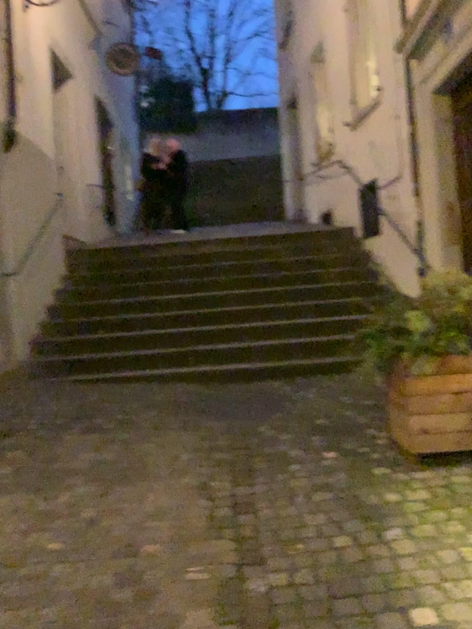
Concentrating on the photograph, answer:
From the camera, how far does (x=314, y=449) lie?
364cm

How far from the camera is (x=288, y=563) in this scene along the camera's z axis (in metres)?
2.46

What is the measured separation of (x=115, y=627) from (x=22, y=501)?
1256 mm

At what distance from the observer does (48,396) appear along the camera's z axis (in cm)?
488

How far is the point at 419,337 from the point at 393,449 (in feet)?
2.15

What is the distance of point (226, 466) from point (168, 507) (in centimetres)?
57

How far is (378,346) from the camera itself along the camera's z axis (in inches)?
130

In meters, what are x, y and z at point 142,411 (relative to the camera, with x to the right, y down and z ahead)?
(-0.69, 0.71, 4.59)

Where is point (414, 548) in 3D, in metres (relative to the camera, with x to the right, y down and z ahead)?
(0.68, 0.90, 2.43)

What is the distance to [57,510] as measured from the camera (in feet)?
9.96

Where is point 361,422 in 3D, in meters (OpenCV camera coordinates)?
(0.79, 0.69, 4.00)

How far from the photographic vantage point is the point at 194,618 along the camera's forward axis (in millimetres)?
2152

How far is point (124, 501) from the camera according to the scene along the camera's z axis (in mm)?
3090

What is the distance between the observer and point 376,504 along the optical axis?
9.27 ft

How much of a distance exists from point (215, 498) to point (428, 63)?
11.5 feet

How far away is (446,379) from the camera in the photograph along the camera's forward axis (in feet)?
10.1
